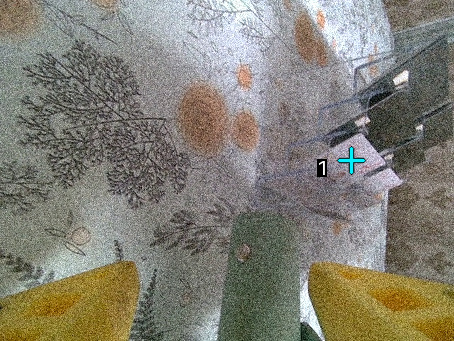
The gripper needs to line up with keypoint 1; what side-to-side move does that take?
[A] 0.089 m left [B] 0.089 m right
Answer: B
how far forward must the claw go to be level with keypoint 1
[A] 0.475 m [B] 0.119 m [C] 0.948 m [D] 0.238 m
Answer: B
